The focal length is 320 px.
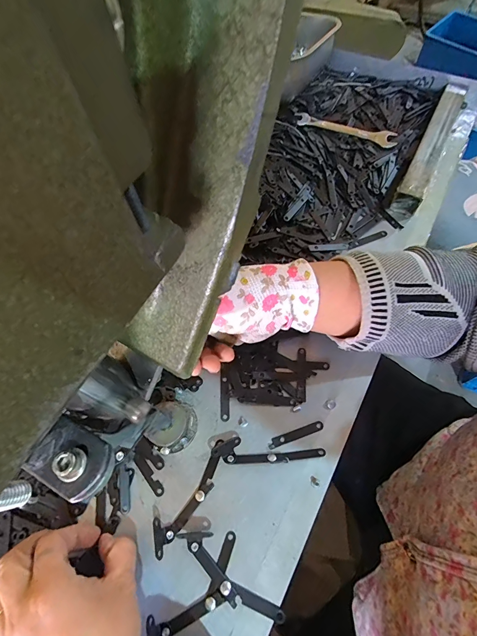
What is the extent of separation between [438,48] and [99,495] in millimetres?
2496

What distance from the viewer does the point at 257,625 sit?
24.5cm

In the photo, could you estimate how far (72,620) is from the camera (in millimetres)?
196

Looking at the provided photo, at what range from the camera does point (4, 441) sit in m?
0.073

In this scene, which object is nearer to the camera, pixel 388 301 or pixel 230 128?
pixel 230 128

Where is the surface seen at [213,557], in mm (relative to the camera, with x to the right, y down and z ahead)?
(-20, 196, 264)

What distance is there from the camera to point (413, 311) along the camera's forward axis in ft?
0.883

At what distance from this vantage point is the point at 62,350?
7.7 cm

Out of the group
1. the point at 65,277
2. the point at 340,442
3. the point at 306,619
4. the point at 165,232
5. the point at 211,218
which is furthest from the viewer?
the point at 306,619

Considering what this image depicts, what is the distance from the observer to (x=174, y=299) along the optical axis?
0.476ft

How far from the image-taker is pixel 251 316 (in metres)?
0.249

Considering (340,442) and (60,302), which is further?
(340,442)

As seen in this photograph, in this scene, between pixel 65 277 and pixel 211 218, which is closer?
pixel 65 277

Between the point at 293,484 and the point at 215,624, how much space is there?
11.6 cm

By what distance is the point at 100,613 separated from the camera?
20.6 cm

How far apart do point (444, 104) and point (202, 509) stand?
22.66 inches

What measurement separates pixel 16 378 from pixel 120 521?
27.0 cm

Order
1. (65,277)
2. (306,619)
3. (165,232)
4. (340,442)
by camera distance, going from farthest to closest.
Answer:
(306,619) > (340,442) > (165,232) > (65,277)

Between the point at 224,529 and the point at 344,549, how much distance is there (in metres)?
0.320

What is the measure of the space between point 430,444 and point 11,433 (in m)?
0.441

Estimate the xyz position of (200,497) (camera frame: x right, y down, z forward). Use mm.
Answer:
(-33, 156, 281)

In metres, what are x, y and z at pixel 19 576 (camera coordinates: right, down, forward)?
(-0.148, 0.175, 0.220)

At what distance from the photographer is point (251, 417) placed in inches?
12.23
